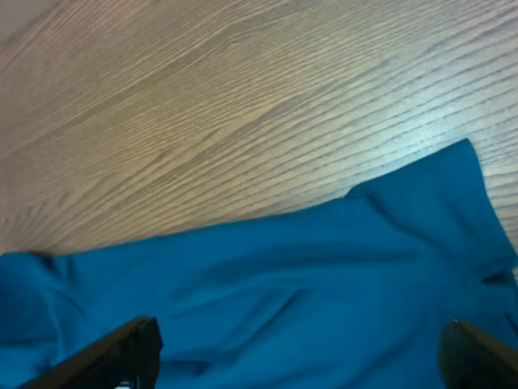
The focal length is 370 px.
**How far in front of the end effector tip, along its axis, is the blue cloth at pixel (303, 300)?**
approx. 214 mm

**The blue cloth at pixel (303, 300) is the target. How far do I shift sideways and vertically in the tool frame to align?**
right by 3 mm, then down by 164 mm

